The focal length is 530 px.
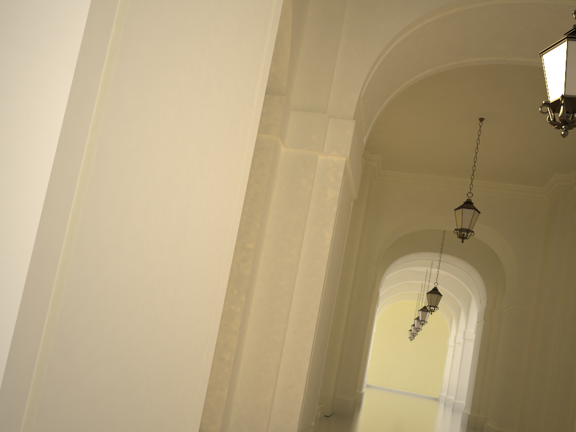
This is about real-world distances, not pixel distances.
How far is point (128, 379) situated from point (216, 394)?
11.9 feet

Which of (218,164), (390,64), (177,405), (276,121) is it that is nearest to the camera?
(177,405)

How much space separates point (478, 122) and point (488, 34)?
14.8ft

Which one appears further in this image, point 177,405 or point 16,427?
point 177,405

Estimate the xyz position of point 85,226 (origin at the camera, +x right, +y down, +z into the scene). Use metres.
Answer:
(-0.53, 0.03, 1.41)

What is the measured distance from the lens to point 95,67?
1.40 m

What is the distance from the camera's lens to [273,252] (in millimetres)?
5711

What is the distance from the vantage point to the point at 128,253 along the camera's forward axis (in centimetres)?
163

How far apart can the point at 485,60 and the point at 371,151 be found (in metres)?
6.23

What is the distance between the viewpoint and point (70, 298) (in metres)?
1.37

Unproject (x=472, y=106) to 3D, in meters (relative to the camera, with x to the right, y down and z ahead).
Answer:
(3.53, -2.05, 10.56)

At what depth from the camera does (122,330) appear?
1.64 m

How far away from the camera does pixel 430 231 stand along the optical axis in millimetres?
18556

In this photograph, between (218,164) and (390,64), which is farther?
(390,64)

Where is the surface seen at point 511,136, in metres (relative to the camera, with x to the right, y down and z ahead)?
(4.65, -1.62, 11.41)

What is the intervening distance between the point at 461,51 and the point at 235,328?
15.2ft

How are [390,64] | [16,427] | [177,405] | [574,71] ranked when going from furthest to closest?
1. [390,64]
2. [574,71]
3. [177,405]
4. [16,427]

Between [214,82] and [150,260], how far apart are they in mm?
780

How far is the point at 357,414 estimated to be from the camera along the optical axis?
14.0 meters

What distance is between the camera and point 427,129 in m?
11.8

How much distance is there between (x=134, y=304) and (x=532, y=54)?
6882 millimetres

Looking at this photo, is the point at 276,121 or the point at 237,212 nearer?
the point at 237,212

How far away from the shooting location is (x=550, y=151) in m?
11.7
